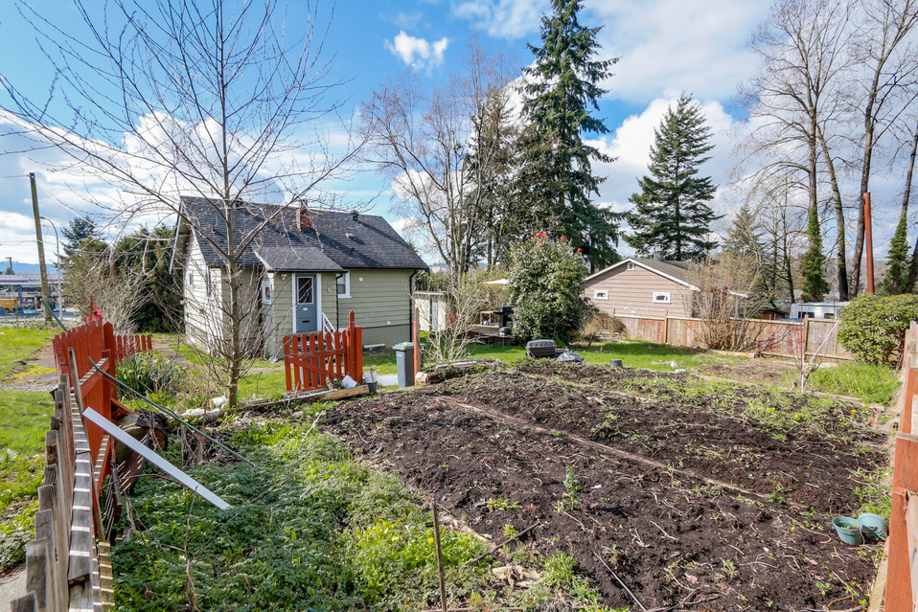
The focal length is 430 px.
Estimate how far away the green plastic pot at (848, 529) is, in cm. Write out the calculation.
Edge pixels: (834, 527), (860, 527)
Actual size ≈ 18.4 cm
Apparent size = 860 − 834 = 26 px
Depth = focal length × actual size ÷ apparent size = 430 × 18.4 ÷ 26 = 304.3 cm
